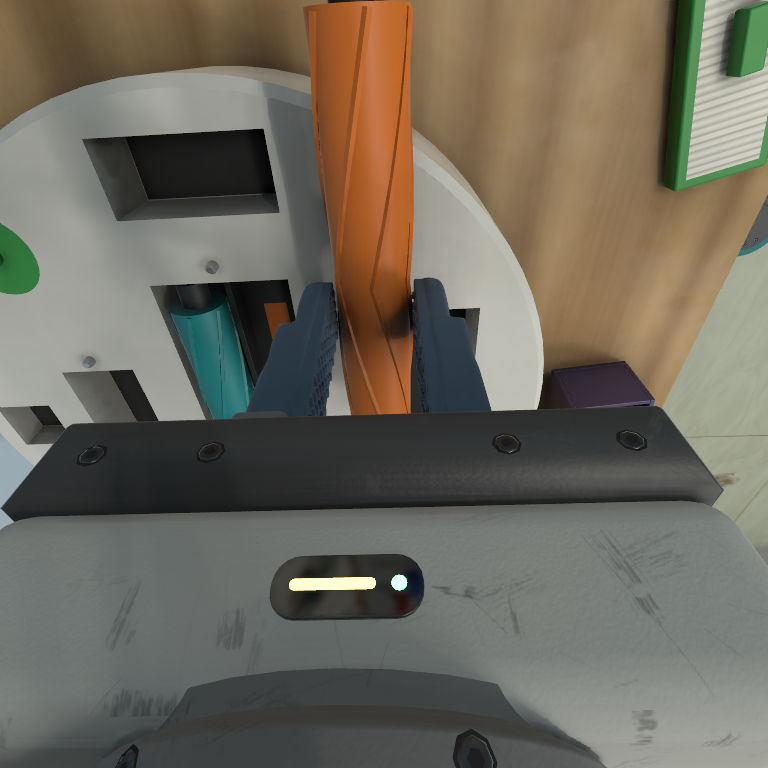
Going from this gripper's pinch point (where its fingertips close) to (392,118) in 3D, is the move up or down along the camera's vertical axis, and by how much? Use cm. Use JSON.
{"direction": "up", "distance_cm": 3.9}

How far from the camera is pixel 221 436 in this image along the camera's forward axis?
3.01 inches

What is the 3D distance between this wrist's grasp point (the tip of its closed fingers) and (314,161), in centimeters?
6.0

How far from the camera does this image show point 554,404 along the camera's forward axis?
12.38 inches

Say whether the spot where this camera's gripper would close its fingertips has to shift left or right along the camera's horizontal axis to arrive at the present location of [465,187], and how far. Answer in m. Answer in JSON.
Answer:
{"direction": "right", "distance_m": 0.038}

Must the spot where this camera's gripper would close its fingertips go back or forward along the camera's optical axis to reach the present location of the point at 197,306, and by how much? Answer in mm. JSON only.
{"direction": "forward", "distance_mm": 43}

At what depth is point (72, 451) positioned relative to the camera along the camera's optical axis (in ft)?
0.246

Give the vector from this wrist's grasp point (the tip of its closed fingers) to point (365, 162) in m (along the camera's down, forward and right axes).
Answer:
(-0.030, -0.045, -0.001)

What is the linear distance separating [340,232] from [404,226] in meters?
0.020

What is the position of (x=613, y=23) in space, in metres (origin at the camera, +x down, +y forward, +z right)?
(-0.162, 0.193, 0.103)

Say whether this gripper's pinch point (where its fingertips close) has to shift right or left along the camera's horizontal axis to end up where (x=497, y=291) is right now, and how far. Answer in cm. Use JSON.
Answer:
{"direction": "right", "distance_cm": 5.6}

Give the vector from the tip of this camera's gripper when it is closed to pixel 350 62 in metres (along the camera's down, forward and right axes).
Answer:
(-0.047, -0.059, -0.004)

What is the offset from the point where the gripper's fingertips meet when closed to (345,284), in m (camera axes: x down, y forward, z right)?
(-0.003, -0.019, -0.009)

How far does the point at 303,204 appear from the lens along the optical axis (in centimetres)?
17.4

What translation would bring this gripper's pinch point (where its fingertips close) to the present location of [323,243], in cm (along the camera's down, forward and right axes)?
(-3.0, 2.2, -2.2)

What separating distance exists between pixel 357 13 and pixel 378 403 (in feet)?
0.385

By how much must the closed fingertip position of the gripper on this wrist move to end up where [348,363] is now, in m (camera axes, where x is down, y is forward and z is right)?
(0.022, 0.004, -0.010)

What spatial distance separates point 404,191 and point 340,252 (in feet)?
0.087

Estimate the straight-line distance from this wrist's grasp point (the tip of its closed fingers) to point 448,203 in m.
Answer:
0.054

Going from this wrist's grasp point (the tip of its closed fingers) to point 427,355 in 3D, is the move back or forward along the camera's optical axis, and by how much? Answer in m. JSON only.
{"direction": "back", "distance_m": 0.045}
